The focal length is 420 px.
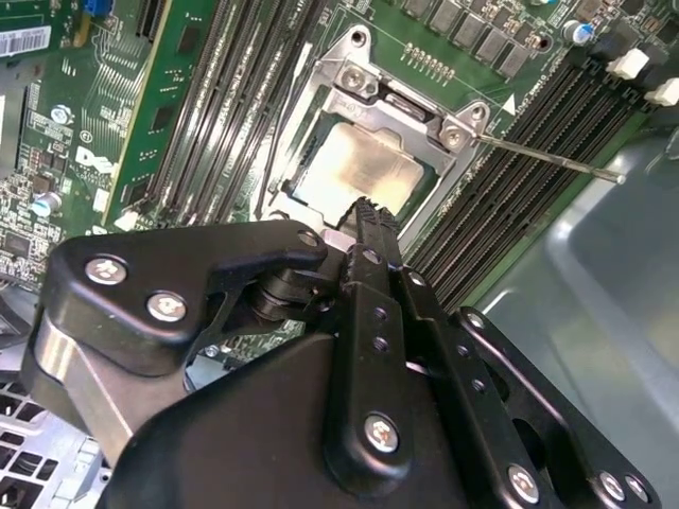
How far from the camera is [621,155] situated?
6.97 inches

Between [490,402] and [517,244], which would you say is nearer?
[490,402]

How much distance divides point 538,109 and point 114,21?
0.542 feet

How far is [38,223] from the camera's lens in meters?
0.200

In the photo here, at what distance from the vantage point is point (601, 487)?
77mm

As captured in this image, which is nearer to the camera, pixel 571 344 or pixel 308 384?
pixel 308 384

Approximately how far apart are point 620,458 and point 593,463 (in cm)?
1.1

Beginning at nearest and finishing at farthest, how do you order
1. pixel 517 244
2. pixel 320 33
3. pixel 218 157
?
pixel 320 33 < pixel 218 157 < pixel 517 244

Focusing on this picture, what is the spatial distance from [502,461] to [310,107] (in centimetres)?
14.0

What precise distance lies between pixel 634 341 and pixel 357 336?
0.376ft

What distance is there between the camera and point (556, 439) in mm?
90

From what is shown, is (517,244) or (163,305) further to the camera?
(517,244)

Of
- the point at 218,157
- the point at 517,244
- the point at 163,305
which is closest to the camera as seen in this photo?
the point at 163,305

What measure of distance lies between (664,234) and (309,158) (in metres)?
0.135

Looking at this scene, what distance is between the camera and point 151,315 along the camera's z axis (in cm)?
6.6

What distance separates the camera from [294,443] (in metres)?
0.062

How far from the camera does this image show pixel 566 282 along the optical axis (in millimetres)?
178

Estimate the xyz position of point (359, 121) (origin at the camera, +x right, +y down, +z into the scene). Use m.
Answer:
(0.008, -0.051, 0.165)

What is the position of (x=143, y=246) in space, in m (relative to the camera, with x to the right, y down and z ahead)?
(-0.036, -0.001, 0.079)

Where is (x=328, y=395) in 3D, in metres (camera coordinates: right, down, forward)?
(-0.002, 0.024, 0.072)

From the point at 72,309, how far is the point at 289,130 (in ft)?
0.407

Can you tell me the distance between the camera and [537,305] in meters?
0.187

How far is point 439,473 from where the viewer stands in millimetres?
68
